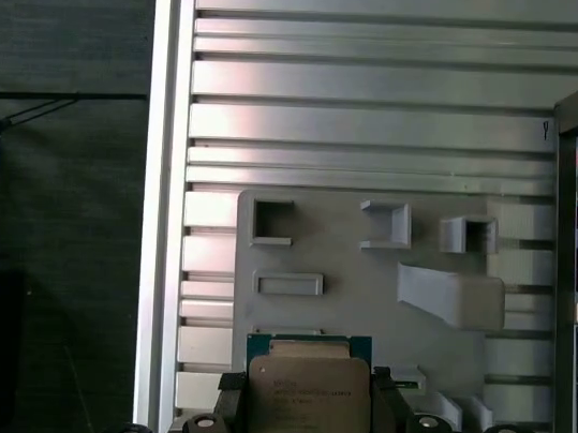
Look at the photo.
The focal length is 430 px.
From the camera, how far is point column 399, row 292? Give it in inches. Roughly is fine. approximately 14 in
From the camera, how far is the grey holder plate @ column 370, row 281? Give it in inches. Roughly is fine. approximately 15 in
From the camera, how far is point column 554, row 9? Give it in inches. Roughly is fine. approximately 15 in
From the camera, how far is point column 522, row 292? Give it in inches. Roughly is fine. approximately 15 in
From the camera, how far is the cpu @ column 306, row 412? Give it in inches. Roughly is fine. approximately 6 in
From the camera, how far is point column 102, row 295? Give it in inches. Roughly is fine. approximately 48 in
